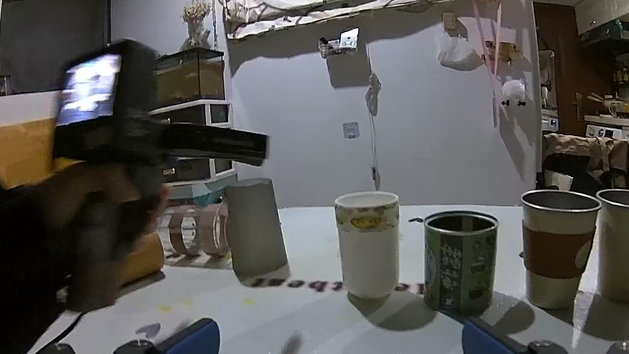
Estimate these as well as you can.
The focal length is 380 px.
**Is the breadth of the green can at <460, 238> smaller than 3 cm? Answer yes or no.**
no

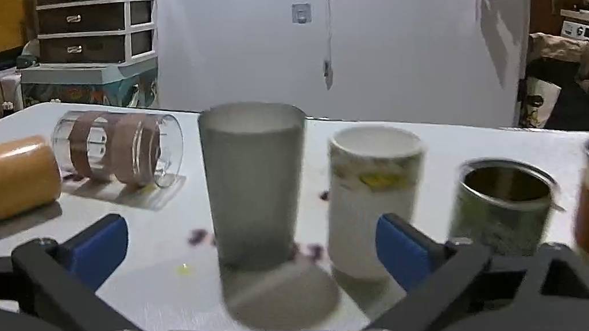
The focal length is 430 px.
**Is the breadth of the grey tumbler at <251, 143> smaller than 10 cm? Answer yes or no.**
yes

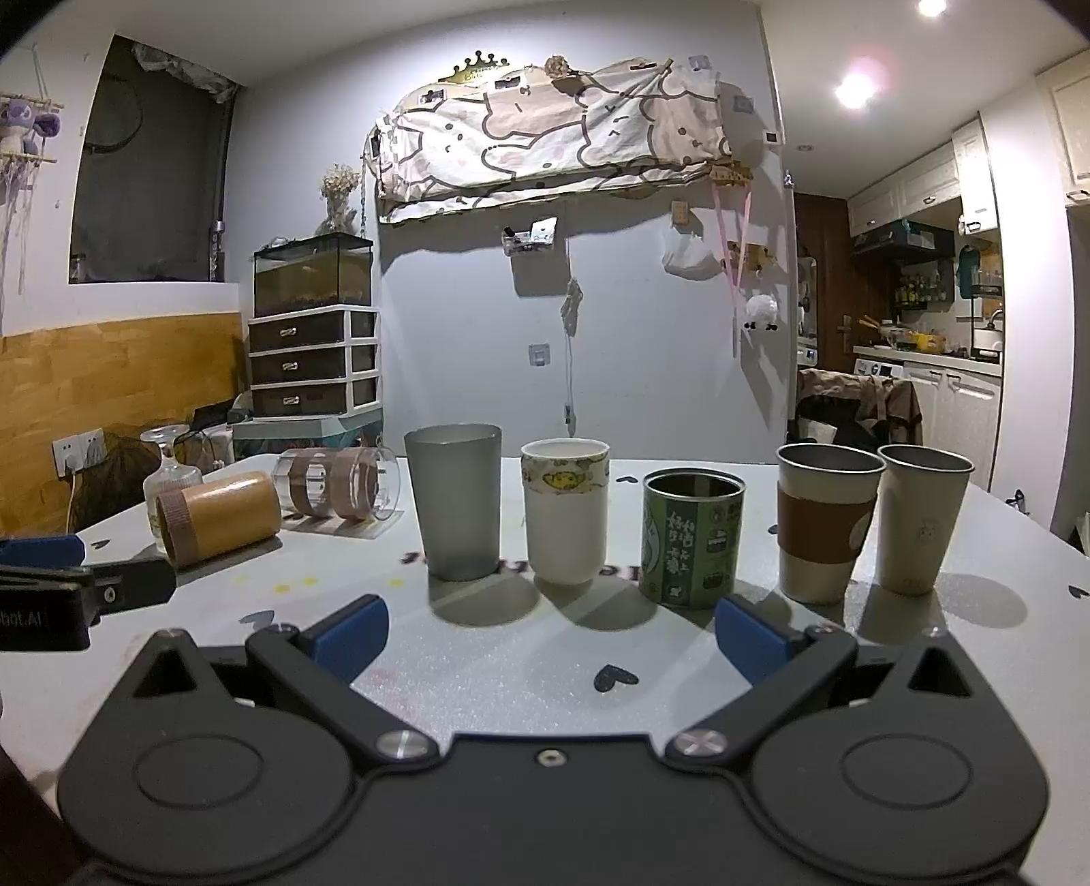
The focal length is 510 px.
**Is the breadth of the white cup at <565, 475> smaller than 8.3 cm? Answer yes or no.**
yes

